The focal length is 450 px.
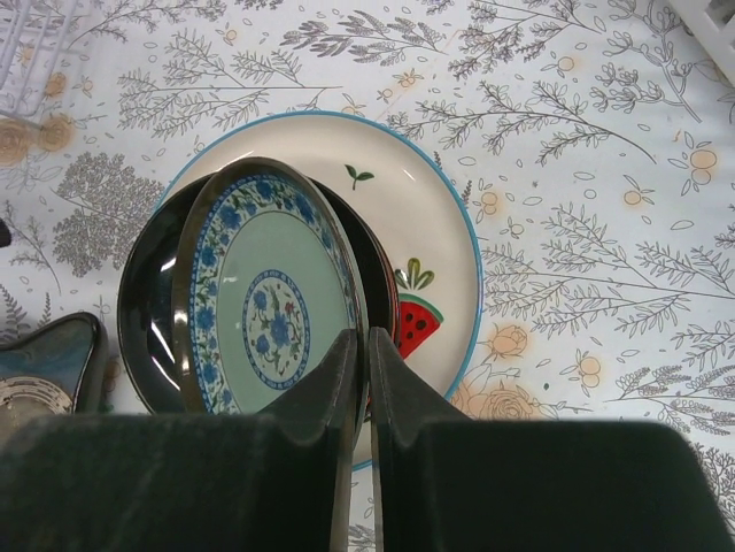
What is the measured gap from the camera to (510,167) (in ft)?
0.873

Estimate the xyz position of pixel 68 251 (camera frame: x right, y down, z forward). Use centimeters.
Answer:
(-21.3, -2.1, 31.8)

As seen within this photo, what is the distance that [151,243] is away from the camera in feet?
0.785

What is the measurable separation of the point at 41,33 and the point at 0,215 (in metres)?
0.144

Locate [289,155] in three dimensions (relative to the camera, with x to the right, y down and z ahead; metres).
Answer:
(-0.047, -0.075, 0.271)

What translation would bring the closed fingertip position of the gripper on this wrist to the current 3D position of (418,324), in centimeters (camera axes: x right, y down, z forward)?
(2.9, 0.5, 9.7)

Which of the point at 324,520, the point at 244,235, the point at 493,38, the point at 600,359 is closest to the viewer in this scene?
the point at 324,520

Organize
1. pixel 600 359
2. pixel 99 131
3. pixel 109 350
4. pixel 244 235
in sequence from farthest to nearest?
pixel 99 131
pixel 109 350
pixel 600 359
pixel 244 235

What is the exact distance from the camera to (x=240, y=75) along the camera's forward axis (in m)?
0.308

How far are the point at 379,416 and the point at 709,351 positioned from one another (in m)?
0.237

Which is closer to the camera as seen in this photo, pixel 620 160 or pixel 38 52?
pixel 620 160

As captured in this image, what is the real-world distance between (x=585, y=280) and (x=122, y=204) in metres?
0.305

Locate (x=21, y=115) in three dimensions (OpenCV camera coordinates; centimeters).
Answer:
(-26.4, -12.6, 34.0)

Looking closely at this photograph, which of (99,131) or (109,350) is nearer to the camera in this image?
(109,350)

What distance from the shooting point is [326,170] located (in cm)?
26.8

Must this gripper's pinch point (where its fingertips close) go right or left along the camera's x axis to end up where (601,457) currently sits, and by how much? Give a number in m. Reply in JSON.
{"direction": "right", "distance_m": 0.018}

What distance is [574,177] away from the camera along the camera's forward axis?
10.17 inches

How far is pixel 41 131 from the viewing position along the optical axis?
1.098ft

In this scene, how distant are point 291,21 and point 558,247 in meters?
0.231

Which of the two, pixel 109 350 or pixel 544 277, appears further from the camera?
pixel 109 350

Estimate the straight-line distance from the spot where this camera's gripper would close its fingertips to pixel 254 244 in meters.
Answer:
0.083

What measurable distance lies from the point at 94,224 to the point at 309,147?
0.558ft

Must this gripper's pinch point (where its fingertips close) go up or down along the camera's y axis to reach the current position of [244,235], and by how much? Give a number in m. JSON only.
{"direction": "up", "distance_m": 0.040}

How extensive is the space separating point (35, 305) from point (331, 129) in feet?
0.809

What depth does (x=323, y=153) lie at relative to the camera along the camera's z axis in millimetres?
267

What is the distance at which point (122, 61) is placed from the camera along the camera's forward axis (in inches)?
12.93

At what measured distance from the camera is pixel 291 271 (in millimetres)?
190
